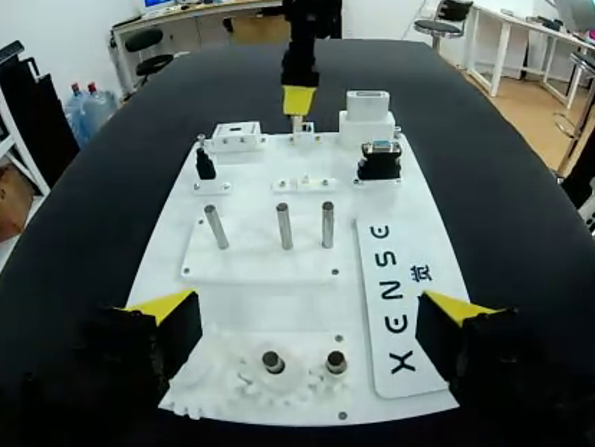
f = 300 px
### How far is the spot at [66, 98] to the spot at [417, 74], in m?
2.327 m.

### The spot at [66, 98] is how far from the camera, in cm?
161.5 cm.

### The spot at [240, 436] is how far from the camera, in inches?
5.6 in.

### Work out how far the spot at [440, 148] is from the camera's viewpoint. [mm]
319 mm.

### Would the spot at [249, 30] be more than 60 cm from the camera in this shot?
Yes.

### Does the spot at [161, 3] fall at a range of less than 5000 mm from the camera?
Yes.

